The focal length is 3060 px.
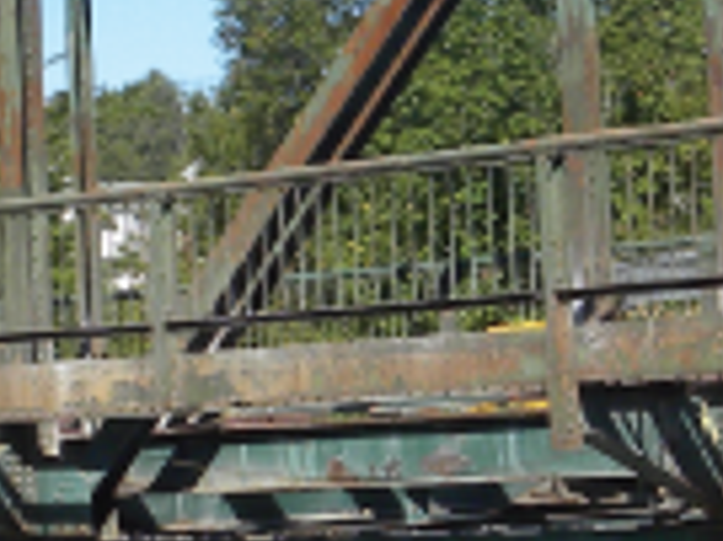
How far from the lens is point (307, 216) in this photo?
43.5 ft

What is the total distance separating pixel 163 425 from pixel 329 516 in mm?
813

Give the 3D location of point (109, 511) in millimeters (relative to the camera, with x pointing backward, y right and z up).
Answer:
(-13289, -1091, -1045)

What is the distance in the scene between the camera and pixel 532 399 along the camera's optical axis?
11.6 m

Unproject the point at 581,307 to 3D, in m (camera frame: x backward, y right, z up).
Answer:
(-11.06, 0.80, -0.14)

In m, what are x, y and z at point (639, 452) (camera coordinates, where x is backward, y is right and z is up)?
(-10.90, 0.99, -0.65)

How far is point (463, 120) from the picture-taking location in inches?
2302

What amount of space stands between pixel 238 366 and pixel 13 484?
2.47m

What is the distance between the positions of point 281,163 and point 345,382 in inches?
71.4

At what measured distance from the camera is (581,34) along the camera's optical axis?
1300cm

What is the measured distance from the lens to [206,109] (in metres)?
71.3

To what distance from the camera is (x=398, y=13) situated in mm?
12585

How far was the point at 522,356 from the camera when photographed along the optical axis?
10.6 m

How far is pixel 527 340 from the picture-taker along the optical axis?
1061cm

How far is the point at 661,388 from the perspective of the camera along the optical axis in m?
10.7
